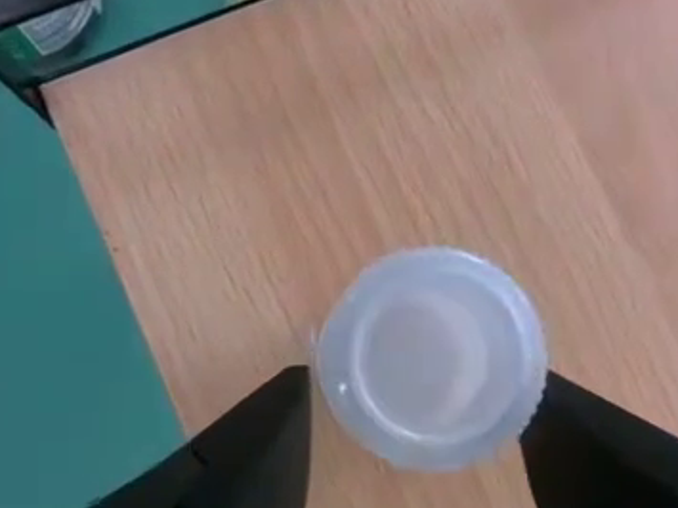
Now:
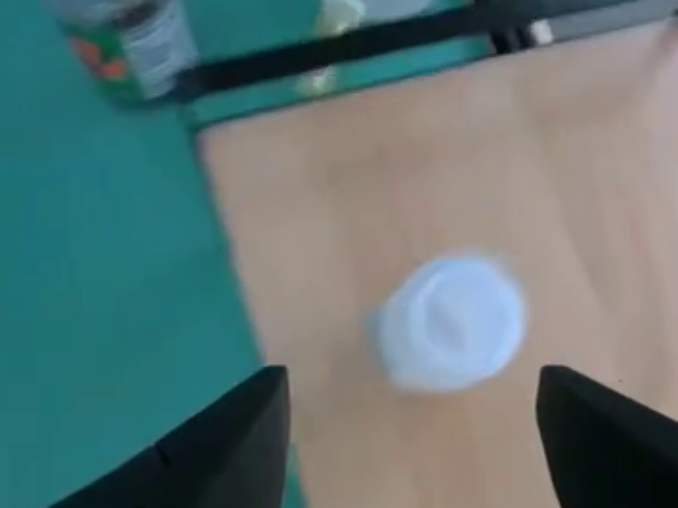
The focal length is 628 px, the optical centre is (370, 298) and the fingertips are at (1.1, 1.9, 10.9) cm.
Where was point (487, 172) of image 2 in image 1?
[469, 95]
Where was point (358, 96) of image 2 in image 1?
[268, 4]
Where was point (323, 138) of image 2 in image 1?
[225, 73]
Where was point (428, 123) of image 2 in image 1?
[376, 28]
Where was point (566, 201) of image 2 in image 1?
[587, 124]
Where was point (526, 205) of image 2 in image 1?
[530, 137]
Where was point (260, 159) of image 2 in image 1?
[137, 116]
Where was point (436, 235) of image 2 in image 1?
[402, 198]
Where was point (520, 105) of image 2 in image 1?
out of view
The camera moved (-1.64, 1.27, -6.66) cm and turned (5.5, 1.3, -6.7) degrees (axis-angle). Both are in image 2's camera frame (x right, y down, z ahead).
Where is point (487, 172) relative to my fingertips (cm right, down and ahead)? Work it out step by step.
Same point in image 1: (469, 95)
Lens distortion: small
Without the rotation = (469, 95) rotated by (-5.5, -1.3, 6.7) degrees = (471, 172)
Parallax in x = 471 - 487 = -16 px
Pixels from centre = 471 - 370 = 101 px
Depth = (focal length · move right - pixels from centre · move ahead) / parallax = (628 · (-1.64) - 101 · (-6.66)) / (-16) = (-1029.92 - (-672.66)) / (-16) = -357.26 / (-16) = 22.3 cm
Right of the camera = (x - centre x) · depth / focal length = (487 - 370) · 22.3 / 628 = 4.2 cm
Down from the camera = (y - centre y) · depth / focal length = (172 - 298) · 22.3 / 628 = -4.5 cm
From the fingertips = (right, down, depth) - fingertips = (4.2, -4.5, 22.3) - (1.1, 1.9, 10.9) = (3.1, -6.4, 11.4) cm
Would the fingertips close on that exact spot? no
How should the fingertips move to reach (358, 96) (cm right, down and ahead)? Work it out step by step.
Same point in image 1: (268, 4)
Lens distortion: small
Without the rotation = (268, 4) rotated by (-5.5, -1.3, 6.7) degrees = (288, 63)
Parallax in x = 288 - 358 = -70 px
Pixels from centre = 288 - 370 = -82 px
Depth = (focal length · move right - pixels from centre · move ahead) / parallax = (628 · (-1.64) - (-82) · (-6.66)) / (-70) = (-1029.92 - 546.12) / (-70) = -1576.04 / (-70) = 22.5 cm
Right of the camera = (x - centre x) · depth / focal length = (358 - 370) · 22.5 / 628 = -0.4 cm
Down from the camera = (y - centre y) · depth / focal length = (96 - 298) · 22.5 / 628 = -7.2 cm
From the fingertips = (right, down, depth) - fingertips = (-0.4, -7.2, 22.5) - (1.1, 1.9, 10.9) = (-1.5, -9.1, 11.6) cm
Would the fingertips close on that exact spot? no
